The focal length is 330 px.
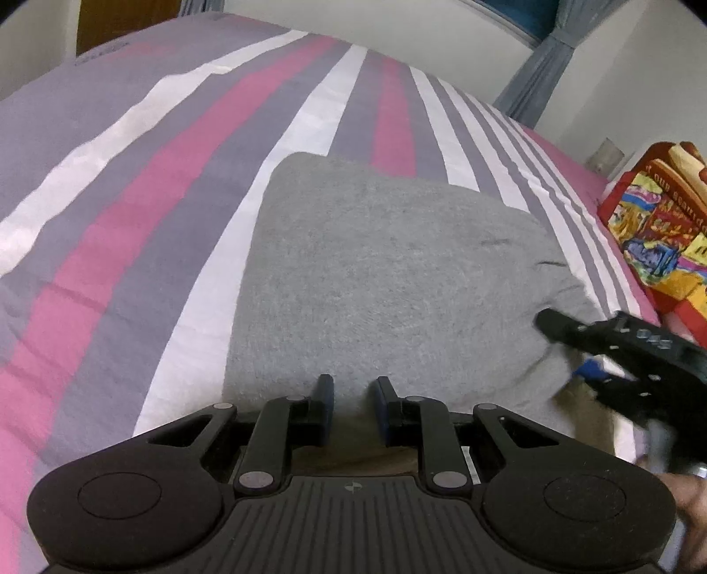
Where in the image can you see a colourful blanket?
[663, 230]

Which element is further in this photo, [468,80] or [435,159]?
[468,80]

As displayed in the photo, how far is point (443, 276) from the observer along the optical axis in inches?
7.80

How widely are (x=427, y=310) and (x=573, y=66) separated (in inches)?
86.64

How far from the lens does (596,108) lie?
4.402 ft

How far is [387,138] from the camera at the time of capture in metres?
0.390

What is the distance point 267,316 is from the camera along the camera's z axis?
0.168 meters

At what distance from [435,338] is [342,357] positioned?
0.053 metres

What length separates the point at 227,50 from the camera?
0.455m

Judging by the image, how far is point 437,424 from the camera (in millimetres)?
84

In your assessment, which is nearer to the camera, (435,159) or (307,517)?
(307,517)

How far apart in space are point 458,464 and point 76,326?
0.194 metres

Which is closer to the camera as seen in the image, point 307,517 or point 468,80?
point 307,517

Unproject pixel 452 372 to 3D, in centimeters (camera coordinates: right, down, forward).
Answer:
(5.1, 3.6, 16.5)

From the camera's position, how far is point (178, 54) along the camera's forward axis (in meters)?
0.382

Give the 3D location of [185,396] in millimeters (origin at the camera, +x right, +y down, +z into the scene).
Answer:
(-83, 45, 142)

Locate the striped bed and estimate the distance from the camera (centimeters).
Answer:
(132,198), 19.8 centimeters

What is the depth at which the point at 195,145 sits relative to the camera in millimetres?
255

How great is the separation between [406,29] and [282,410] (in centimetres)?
193.2
